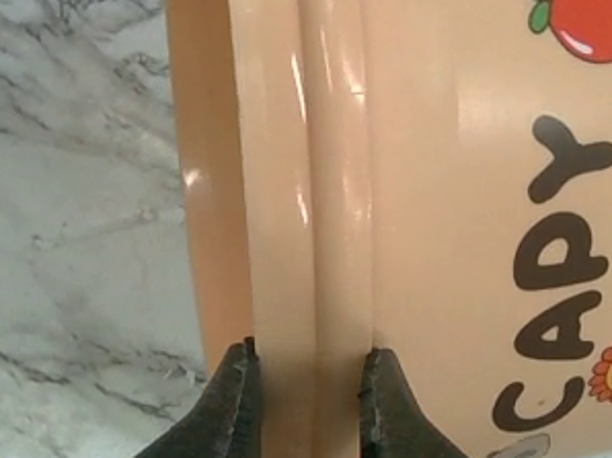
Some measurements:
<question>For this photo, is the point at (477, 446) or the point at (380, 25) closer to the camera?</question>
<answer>the point at (380, 25)</answer>
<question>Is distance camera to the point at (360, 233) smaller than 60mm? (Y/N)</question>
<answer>N</answer>
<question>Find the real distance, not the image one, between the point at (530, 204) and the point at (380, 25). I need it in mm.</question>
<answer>41mm</answer>
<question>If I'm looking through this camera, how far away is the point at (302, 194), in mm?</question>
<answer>130mm</answer>
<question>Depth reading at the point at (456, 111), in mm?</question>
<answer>133mm</answer>
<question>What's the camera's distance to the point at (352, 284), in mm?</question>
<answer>132mm</answer>
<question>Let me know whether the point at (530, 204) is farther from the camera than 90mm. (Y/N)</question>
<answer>Y</answer>
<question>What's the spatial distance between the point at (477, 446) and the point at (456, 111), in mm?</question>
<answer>72mm</answer>
